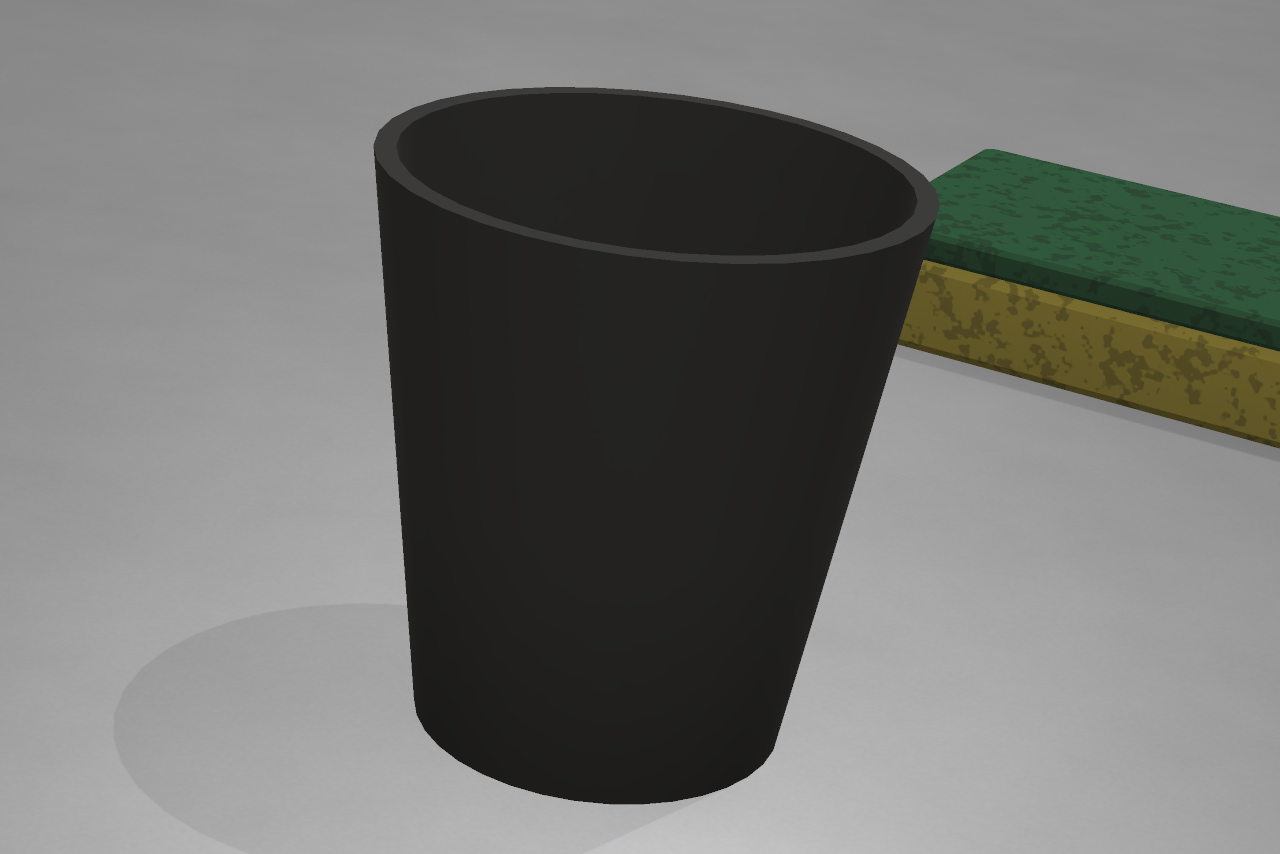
What distance is the spot at (941, 670) from the camera at? Answer in a sentence. Seen from the camera, the spot at (941, 670) lies at a depth of 16.3 inches.
the camera and the cup @ (629, 418) more than 8 inches apart? yep
Which one is farther, camera-wise: the spot at (1133, 308) or the spot at (825, 219)? Answer in a sentence. Between the spot at (1133, 308) and the spot at (825, 219), the more distant from the lens is the spot at (1133, 308).
